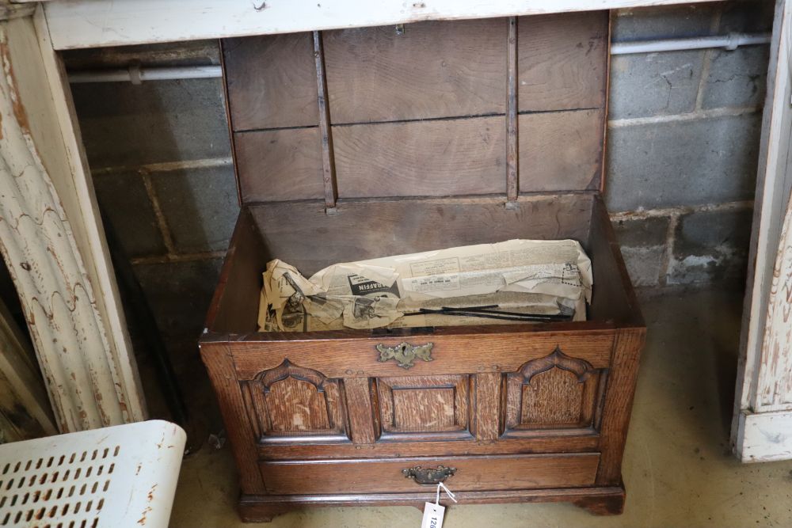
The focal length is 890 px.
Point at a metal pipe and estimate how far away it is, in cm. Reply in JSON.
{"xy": [615, 47], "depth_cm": 178.9}
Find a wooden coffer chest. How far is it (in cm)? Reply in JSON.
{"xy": [410, 194], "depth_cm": 181.9}
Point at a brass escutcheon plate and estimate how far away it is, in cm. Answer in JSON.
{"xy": [405, 353], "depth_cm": 146.4}
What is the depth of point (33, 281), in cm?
155.4
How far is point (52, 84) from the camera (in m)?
1.503
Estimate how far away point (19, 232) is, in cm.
151.2
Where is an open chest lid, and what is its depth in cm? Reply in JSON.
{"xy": [419, 109], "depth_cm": 175.7}
